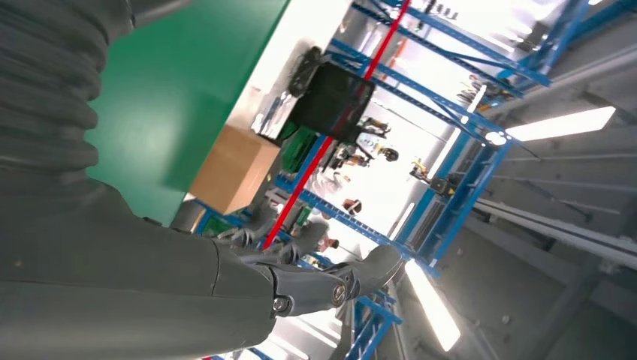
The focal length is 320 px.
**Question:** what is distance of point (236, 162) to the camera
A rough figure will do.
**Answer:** The depth is 0.82 meters.

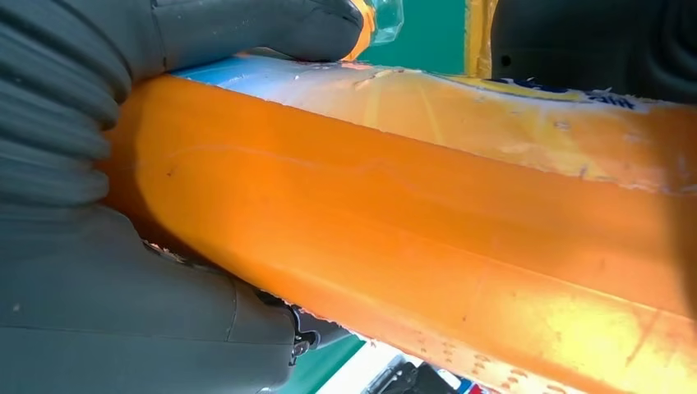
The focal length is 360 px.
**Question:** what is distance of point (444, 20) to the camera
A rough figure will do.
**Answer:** The depth is 0.36 meters.

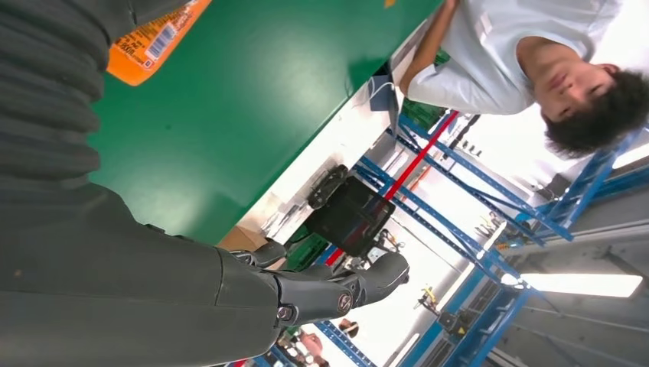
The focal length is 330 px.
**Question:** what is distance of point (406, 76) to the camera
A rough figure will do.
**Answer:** The depth is 1.05 meters.

